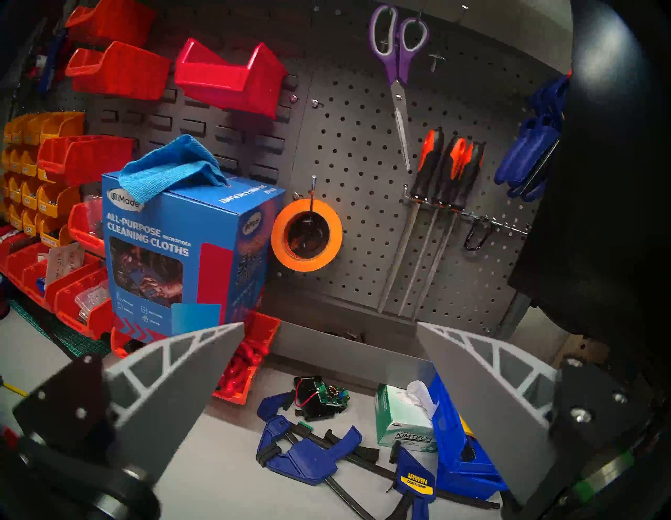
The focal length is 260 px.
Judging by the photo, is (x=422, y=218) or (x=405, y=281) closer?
(x=422, y=218)

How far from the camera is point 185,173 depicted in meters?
0.270

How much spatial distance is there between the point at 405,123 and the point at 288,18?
0.892ft

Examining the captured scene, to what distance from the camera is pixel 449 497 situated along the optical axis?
34.9 cm

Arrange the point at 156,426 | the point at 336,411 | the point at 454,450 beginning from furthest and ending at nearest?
the point at 336,411 > the point at 454,450 > the point at 156,426

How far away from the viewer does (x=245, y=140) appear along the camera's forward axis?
16.54 inches

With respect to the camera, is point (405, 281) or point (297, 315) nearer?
point (405, 281)

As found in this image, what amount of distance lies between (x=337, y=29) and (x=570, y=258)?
0.447 metres

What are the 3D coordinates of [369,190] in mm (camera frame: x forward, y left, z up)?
(426, -64, 114)

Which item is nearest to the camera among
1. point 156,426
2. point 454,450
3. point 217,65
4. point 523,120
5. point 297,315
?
point 156,426

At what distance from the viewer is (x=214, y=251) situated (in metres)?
0.273

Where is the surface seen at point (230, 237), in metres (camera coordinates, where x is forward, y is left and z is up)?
(0.265, 0.107, 0.022)

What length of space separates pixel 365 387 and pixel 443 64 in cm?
65.4

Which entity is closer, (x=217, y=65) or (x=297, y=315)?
(x=217, y=65)

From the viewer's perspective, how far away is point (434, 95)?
368mm

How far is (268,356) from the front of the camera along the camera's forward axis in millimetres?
604

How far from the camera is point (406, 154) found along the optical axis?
1.081 feet

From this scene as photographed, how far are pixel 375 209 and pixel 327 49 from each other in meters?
0.270

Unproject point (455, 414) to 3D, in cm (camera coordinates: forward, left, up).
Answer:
(37.0, -19.7, -24.9)

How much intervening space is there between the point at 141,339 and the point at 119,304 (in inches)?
2.45

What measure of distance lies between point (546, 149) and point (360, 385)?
56.6 cm

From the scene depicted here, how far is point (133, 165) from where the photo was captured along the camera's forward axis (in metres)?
0.249

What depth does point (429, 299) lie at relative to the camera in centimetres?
47.1
